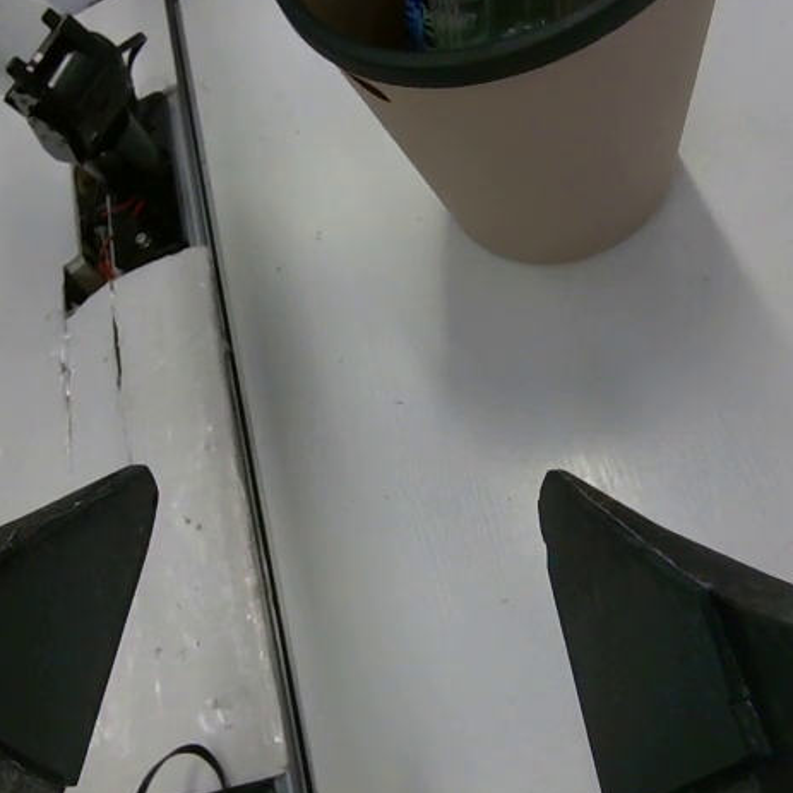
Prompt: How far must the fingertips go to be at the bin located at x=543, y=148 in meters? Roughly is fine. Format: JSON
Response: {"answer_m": 0.25}

